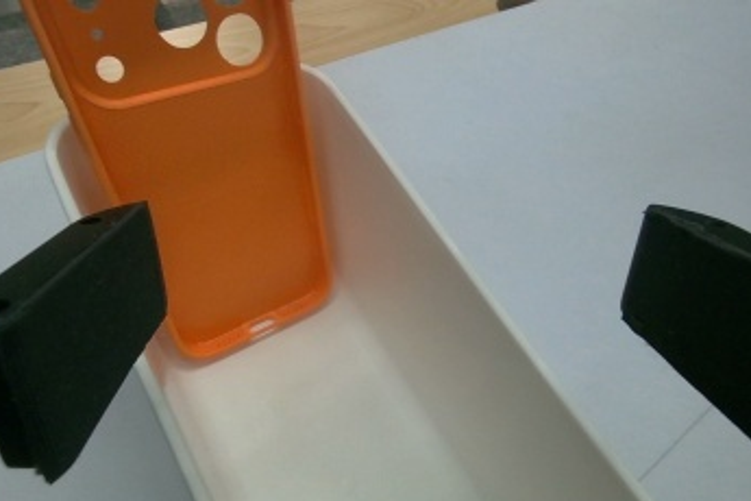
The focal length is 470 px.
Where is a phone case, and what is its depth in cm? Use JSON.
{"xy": [201, 205], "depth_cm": 17.6}
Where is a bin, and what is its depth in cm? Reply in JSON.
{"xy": [425, 271], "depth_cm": 16.2}
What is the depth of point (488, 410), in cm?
16.4
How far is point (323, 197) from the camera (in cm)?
20.9
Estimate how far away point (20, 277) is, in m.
0.063
